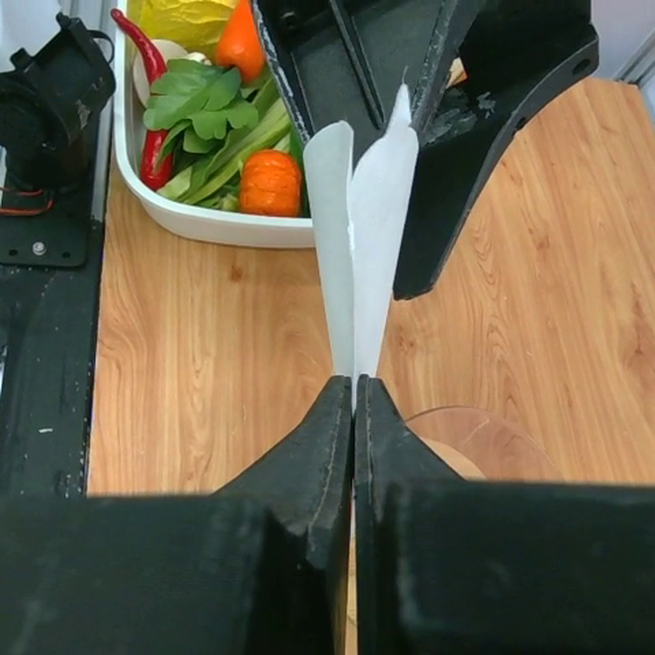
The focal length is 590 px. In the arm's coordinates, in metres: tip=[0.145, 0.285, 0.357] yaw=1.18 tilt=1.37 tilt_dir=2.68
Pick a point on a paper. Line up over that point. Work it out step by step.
Paper: pixel (358, 198)
Where the gripper would land: (207, 548)
Offset right in the picture ~ 0.001 m
Offset up in the picture ~ 0.049 m
Picture right, in the arm's axes = (cos(yaw), sin(yaw)) = (cos(1.18), sin(1.18)) = (0.381, 0.925)
Picture up, in the arm's axes = (-sin(yaw), cos(yaw)) = (-0.925, 0.381)
Move = offset right * picture right + offset up * picture up = 0.001 * (0.381, 0.925) + 0.049 * (-0.925, 0.381) = (-0.045, 0.020) m
Goal = tip + move = (0.145, 0.285) + (-0.045, 0.020) = (0.100, 0.305) m
Length of the move = sqrt((-0.045)**2 + 0.020**2) = 0.049 m
Lined up before the move (within 0.02 m)? 0.049 >= 0.02, so no
